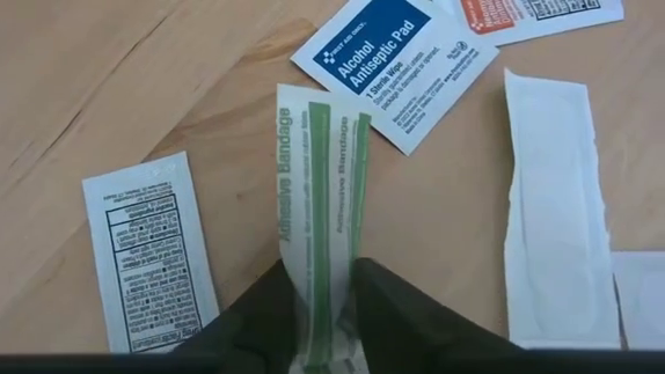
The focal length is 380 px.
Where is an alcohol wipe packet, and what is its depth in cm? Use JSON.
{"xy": [393, 63], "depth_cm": 12.3}
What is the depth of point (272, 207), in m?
0.115
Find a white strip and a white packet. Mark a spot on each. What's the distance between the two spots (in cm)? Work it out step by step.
White strip: pixel (560, 209), depth: about 11.6 cm
White packet: pixel (150, 248), depth: about 11.2 cm
Offset in the image plane: about 12.6 cm
Depth offset = 11.6 - 11.2 = 0.4 cm
Straight-line distance = sqrt(offset in the image plane^2 + depth offset^2) = sqrt(12.6^2 + 0.4^2) = 12.6 cm
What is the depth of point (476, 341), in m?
0.061
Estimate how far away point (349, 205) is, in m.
0.096
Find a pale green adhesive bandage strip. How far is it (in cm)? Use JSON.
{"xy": [320, 174], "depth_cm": 9.2}
